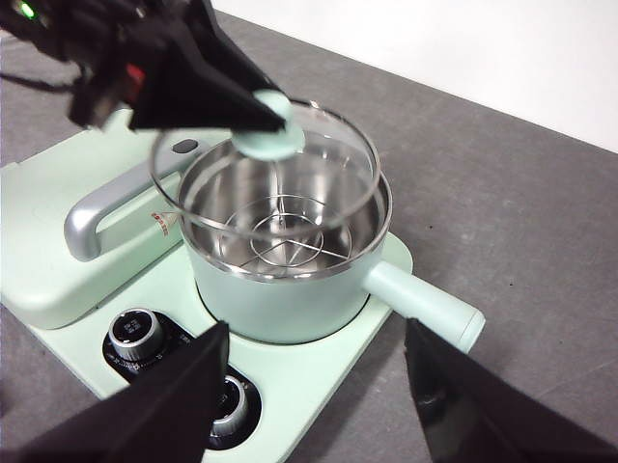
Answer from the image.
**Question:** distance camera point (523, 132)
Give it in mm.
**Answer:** Around 638 mm.

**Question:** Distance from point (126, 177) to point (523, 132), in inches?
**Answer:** Around 21.6 in.

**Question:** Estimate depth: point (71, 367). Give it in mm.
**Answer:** The depth is 313 mm.

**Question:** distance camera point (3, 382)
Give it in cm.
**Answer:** That's 35.4 cm.

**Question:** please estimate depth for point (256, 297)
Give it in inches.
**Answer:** 11.2 in from the camera.

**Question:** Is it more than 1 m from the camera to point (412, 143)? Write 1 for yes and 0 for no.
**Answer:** 0

